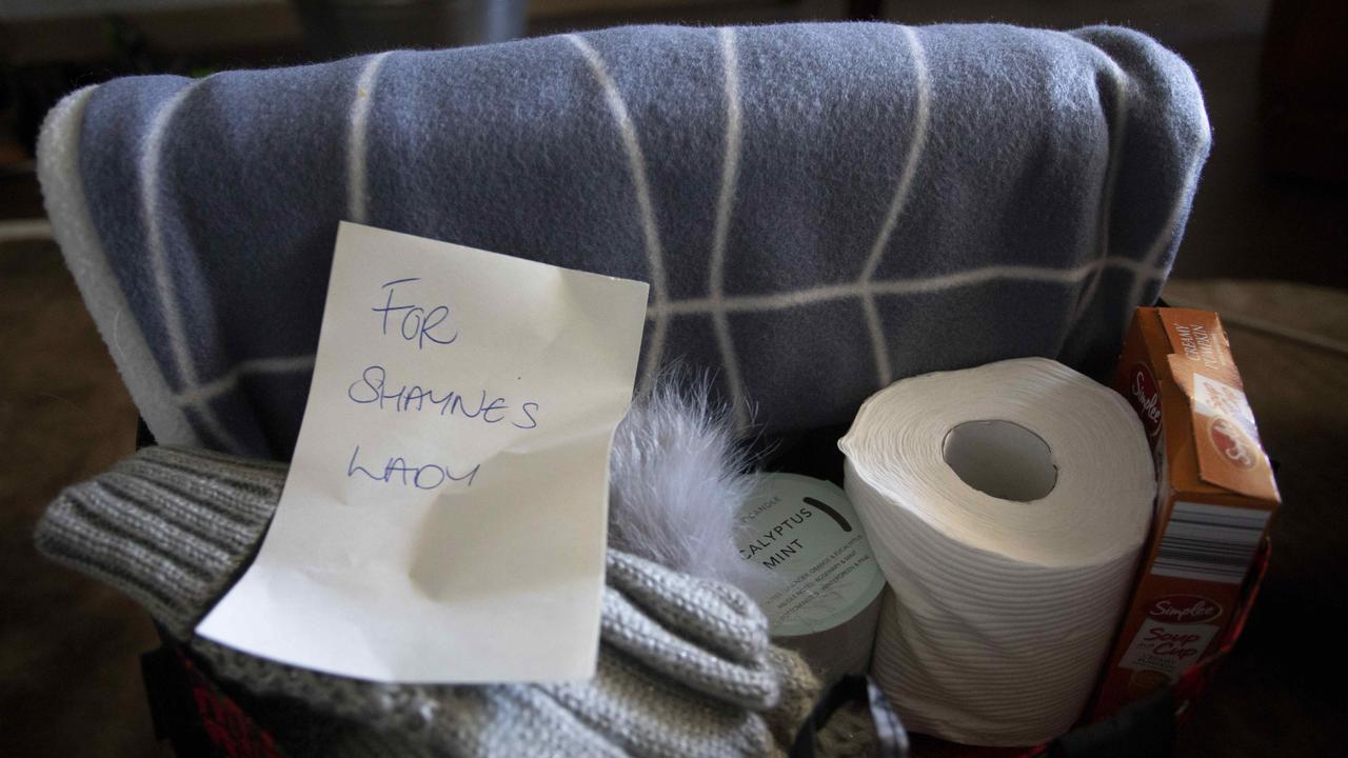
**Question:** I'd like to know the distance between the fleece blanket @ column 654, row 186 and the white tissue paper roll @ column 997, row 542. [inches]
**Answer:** 6.6 inches

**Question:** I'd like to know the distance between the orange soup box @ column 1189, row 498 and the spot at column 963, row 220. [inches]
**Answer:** 5.0 inches

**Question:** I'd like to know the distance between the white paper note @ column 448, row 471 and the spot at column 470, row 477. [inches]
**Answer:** 0.3 inches

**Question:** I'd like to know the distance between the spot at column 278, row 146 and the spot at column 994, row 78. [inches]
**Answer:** 9.8 inches

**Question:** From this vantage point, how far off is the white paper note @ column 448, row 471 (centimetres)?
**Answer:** 37.3 centimetres

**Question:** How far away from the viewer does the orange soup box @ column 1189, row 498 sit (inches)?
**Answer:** 13.8 inches

